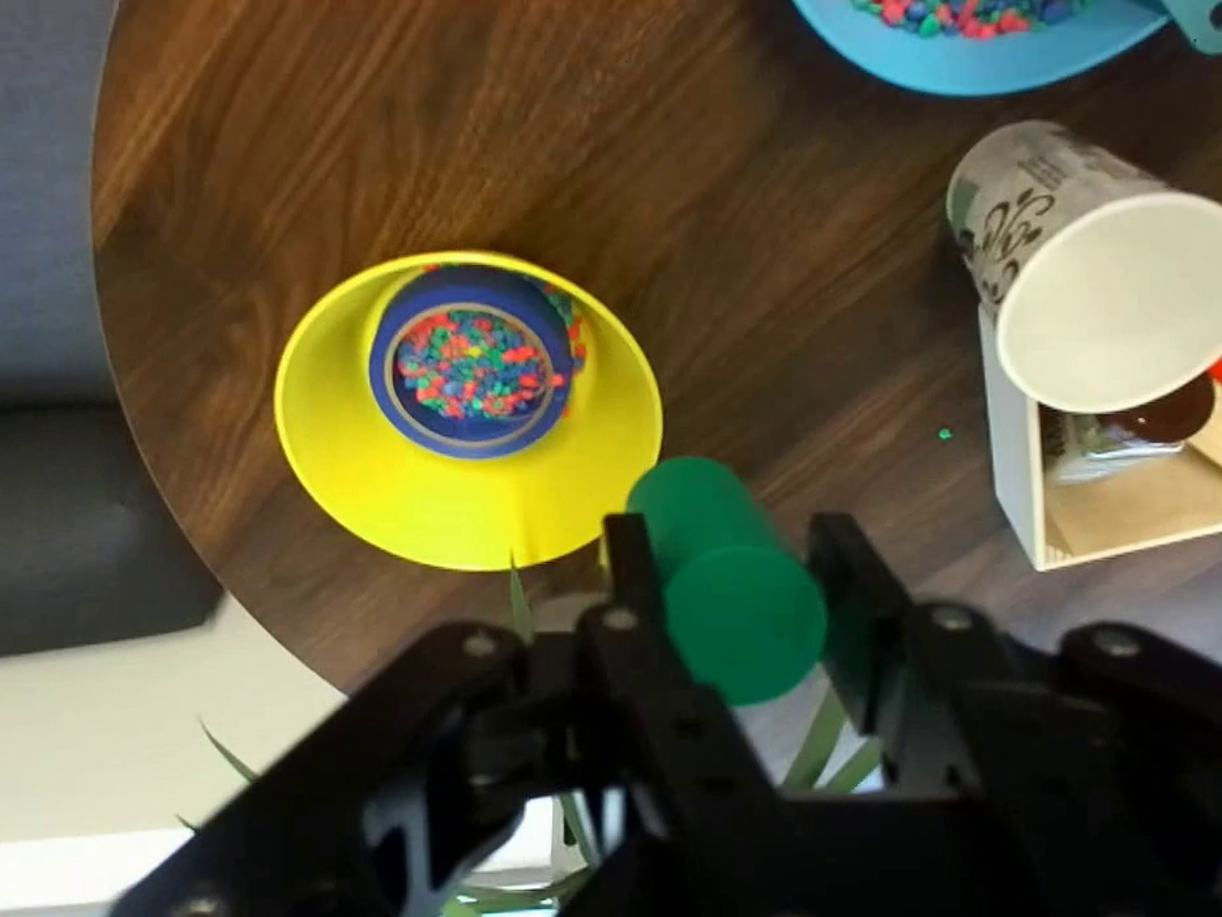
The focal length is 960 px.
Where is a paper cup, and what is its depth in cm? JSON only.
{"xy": [1115, 265], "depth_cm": 33.7}
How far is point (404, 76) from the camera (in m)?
0.403
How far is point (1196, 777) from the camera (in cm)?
10.7
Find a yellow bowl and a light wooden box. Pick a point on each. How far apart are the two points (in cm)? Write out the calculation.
Yellow bowl: at (460, 514), depth ~ 50.0 cm
Light wooden box: at (1174, 500), depth ~ 49.1 cm
Gap in the image plane ~ 36.7 cm
Depth gap = 50.0 - 49.1 = 0.9 cm
Total distance = sqrt(gap in the image plane**2 + depth gap**2) = sqrt(36.7**2 + 0.9**2) = 36.7 cm
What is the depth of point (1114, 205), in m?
0.317
